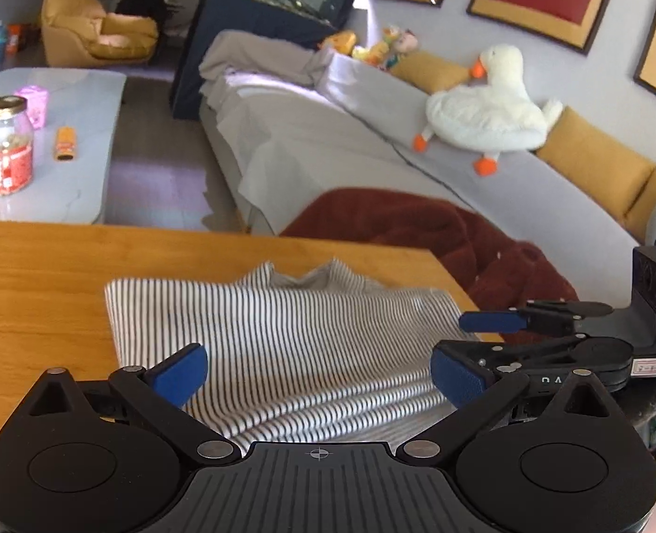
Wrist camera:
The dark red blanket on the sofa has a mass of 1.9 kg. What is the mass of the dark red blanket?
The dark red blanket has a mass of 1.9 kg.
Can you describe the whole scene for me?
A living room is seen from above a wooden table where a striped cloth lies between black gripper parts with blue pads. Behind it is a long sofa with a light grey cover, holding a white plush bird, mustard cushions and a dark red blanket. A pale-topped table with a jar on it stands to the left, with a yellowish armchair further back.
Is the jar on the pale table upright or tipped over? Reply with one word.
Upright
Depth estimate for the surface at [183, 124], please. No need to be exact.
74 inches
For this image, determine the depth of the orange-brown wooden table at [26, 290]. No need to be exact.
7 inches
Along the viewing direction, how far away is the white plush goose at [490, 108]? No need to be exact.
40 inches
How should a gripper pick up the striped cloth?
Pinch an edge gently and lift slowly.
